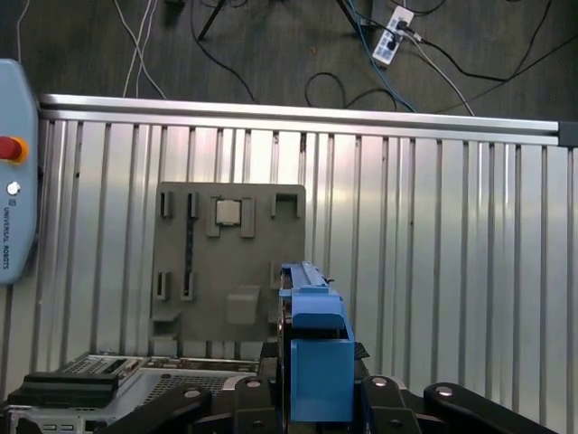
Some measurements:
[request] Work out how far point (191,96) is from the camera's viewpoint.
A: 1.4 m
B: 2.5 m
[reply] A
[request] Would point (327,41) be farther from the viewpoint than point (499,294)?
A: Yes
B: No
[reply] A
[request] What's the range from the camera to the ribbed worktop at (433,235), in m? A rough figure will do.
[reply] 0.5 m
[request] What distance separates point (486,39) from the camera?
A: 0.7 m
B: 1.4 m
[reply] B
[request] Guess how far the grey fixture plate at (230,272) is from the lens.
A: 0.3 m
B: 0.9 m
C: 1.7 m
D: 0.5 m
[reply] D
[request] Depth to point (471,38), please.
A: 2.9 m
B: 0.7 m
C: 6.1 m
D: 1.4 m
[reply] D
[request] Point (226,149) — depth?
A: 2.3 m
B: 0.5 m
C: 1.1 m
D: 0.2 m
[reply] B
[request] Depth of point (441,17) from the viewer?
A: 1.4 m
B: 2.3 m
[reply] A
